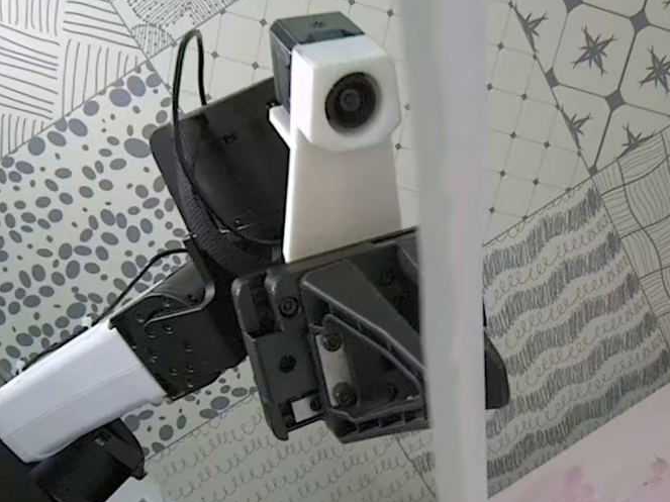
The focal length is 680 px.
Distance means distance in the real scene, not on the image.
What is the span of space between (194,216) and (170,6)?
441 mm

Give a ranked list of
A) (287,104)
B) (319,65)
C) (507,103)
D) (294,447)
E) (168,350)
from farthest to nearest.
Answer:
1. (294,447)
2. (507,103)
3. (168,350)
4. (287,104)
5. (319,65)

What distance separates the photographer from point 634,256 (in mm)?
772

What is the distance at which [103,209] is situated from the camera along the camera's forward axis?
78.5cm

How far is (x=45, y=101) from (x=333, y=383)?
603mm

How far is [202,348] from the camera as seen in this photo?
377 millimetres

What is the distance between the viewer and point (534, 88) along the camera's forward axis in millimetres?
741

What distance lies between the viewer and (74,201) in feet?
2.577

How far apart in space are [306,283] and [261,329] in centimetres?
3.3

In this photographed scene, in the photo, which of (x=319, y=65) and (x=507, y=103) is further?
(x=507, y=103)

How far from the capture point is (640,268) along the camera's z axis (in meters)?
0.774

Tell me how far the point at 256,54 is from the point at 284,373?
1.717 feet

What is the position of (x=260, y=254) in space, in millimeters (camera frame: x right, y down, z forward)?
(-33, 3, 348)

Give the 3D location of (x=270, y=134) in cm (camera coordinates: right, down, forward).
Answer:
(-2.6, -4.8, 32.9)

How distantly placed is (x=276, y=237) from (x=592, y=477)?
0.543 meters

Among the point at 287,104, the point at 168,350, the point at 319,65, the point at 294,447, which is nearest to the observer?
the point at 319,65

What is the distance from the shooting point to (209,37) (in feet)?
2.442

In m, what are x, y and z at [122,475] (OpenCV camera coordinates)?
(-0.158, 0.163, 0.546)

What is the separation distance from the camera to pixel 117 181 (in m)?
0.778

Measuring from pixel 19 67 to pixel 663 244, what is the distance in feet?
2.337

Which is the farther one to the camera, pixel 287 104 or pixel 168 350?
pixel 168 350

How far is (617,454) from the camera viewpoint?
71.2cm

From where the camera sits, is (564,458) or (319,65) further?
(564,458)
